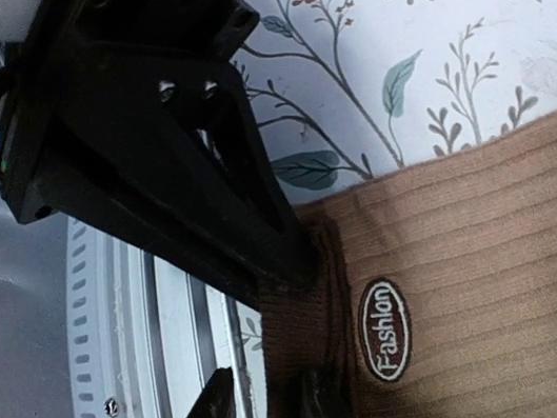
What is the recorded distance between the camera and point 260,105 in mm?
147

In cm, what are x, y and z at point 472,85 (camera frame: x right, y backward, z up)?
(6.3, -10.1, 3.9)

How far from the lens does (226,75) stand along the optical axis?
10.6 cm

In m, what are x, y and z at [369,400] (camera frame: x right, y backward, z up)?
(0.026, -0.089, -0.053)

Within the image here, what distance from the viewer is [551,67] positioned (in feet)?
0.28

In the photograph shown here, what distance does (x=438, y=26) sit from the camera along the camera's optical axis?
0.11 m

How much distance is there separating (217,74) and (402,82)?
0.06 metres

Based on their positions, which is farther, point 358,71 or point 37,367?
point 37,367

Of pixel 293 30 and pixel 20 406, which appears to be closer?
pixel 293 30

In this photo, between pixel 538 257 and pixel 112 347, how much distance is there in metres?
0.18

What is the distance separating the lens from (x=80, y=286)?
0.604 ft

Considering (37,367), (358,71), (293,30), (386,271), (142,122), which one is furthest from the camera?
(37,367)

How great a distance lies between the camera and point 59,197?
8.6 centimetres

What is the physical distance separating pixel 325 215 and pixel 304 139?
3.2 cm

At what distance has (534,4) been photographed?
92 millimetres

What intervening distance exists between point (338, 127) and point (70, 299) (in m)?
0.18

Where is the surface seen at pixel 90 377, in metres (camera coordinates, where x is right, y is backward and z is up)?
(-0.100, -0.160, -0.092)

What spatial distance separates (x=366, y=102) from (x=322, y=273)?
6.1 cm

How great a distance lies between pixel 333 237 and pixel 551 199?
0.215ft

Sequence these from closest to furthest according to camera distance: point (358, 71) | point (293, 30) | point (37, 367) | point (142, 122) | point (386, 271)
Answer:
point (142, 122) < point (386, 271) < point (358, 71) < point (293, 30) < point (37, 367)

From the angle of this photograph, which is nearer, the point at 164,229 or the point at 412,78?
the point at 164,229

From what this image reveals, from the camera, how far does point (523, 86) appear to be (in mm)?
91

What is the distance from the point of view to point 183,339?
0.14 m
